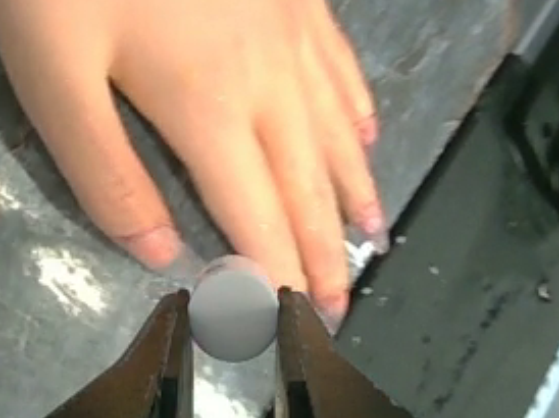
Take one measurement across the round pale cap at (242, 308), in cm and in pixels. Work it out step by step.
Real size ≈ 1.5 cm
Opposite edges: (190, 308), (276, 308)
Size in pixels = 276 − 190 = 86 px
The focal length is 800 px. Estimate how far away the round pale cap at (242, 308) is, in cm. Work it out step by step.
Depth = focal length × real size / size in pixels = 800 × 1.5 / 86 = 14.0 cm
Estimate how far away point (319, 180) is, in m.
0.215
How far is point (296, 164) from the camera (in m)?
0.207
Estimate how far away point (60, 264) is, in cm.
19.6
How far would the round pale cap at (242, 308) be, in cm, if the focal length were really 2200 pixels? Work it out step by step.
Depth = focal length × real size / size in pixels = 2200 × 1.5 / 86 = 38.4 cm
